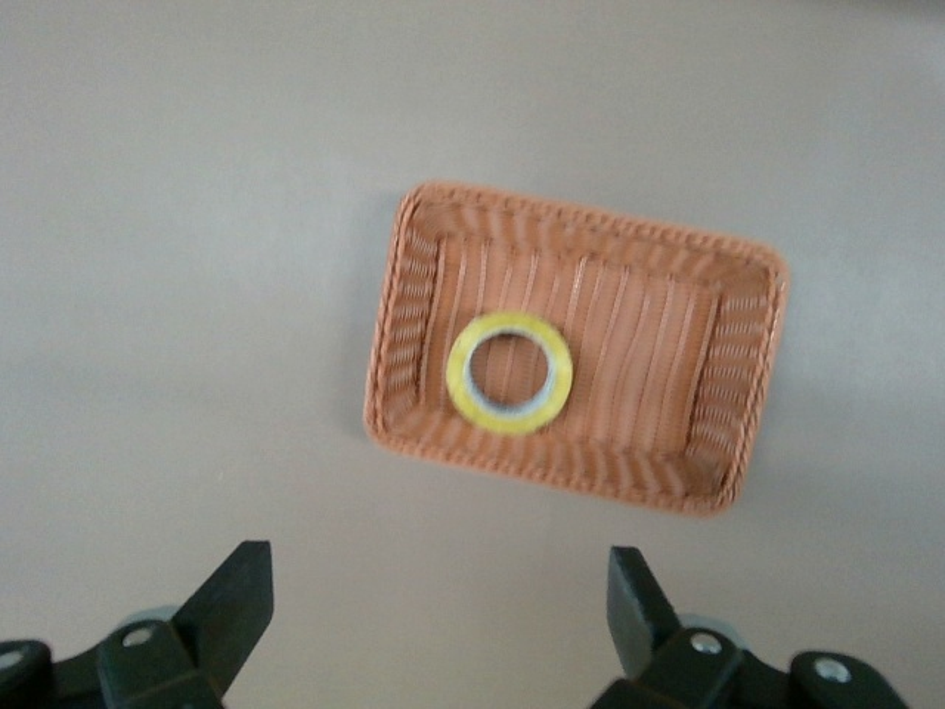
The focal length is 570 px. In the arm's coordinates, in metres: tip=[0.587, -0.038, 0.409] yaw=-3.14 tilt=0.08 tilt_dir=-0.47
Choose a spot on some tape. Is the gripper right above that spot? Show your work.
Tape: at (513, 420)
Going straight down, the gripper lands at: (495, 402)
Offset right in the image ≈ 0.017 m
Offset up in the image ≈ -0.016 m
Image right, in the arm's axes = (cos(yaw), sin(yaw)) = (cos(-3.14), sin(-3.14)) = (-1.000, -0.002)
Image up, in the arm's axes = (-sin(yaw), cos(yaw)) = (0.002, -1.000)
Move = offset right × image right + offset up × image up = 0.017 × (-1.000, -0.002) + (-0.016) × (0.002, -1.000) = (-0.017, 0.016) m
New position = tip + move = (0.587, -0.038) + (-0.017, 0.016) = (0.570, -0.022) m
Length of the move = √((-0.017)² + 0.016²) = 0.023 m
Lined up (within 0.02 m)? 0.023 ≥ 0.02, so no
